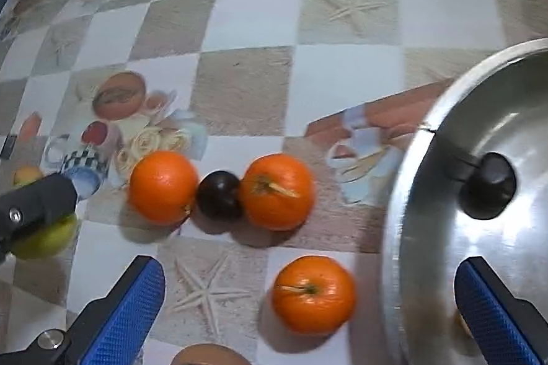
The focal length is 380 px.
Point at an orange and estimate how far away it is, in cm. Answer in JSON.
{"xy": [313, 295], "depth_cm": 15.3}
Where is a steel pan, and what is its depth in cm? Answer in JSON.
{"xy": [433, 126], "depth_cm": 16.6}
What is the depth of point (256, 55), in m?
0.241
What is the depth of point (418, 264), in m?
0.158
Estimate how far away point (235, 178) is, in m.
0.194
